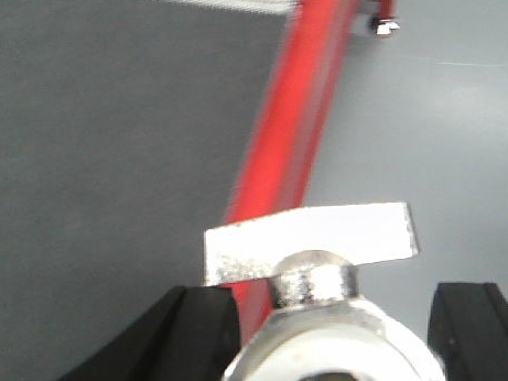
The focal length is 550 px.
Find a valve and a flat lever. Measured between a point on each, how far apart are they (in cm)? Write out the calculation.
Valve: pixel (333, 371), depth ≈ 10.2 cm
Flat lever: pixel (311, 242), depth ≈ 13.2 cm
Gap in the image plane ≈ 2.0 cm
Depth gap = 13.2 - 10.2 = 3.0 cm
Distance = √(gap in the image plane² + depth gap²) = √(2.0² + 3.0²) = 3.6 cm
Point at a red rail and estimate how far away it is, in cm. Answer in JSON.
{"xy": [295, 112], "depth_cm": 49.8}
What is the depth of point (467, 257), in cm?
129.2
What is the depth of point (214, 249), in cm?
13.6
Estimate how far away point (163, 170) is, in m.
0.473
